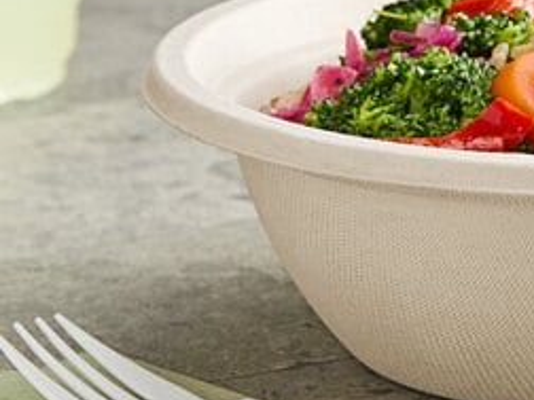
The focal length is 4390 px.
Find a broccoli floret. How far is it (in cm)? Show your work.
Pixel: (410, 96)
Edges: (306, 121), (492, 77)
Apparent size = √((492 − 306)² + (121 − 77)²) = 191 px
Physical size ≈ 4.0 cm
Distance from the camera = focal length × physical size / apparent size = 4390 × 4.0 / 191 = 91.9 cm
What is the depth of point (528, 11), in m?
0.947
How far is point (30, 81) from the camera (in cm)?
108.7
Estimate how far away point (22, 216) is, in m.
1.007
